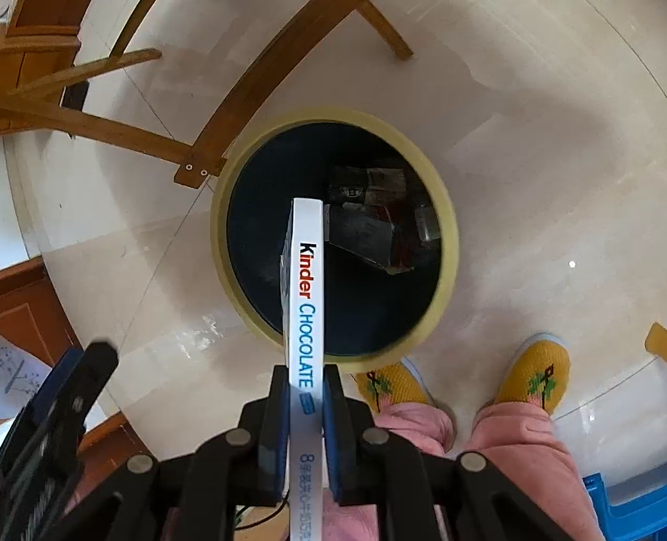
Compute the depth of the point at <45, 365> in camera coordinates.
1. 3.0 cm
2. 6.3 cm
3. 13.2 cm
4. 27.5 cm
4. 27.5 cm
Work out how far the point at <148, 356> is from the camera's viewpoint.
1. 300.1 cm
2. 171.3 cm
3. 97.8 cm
3. 97.8 cm
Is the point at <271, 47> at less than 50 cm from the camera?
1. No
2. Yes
2. Yes
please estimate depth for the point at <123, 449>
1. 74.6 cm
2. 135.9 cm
2. 135.9 cm
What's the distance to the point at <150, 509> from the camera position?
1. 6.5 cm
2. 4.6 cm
2. 4.6 cm
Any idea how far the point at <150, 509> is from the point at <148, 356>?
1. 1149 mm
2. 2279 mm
1. 1149 mm
